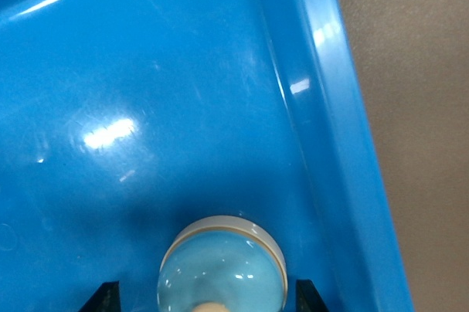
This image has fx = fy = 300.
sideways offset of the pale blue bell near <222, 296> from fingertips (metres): 0.008 to the right
